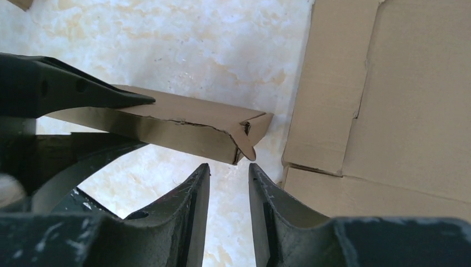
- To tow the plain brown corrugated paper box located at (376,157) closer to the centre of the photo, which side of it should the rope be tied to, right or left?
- left
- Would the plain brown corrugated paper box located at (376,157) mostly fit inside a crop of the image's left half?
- no
